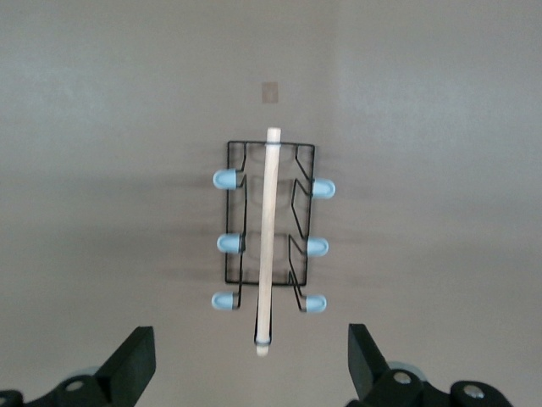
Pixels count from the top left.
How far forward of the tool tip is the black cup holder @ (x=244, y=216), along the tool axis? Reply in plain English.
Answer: Depth-wise, along the approach, the black cup holder @ (x=244, y=216) lies in front of the fingers by 35.5 centimetres.
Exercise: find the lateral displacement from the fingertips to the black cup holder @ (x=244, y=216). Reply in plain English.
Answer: Compared with the fingertips, the black cup holder @ (x=244, y=216) sits off to the side by 3.6 centimetres left.
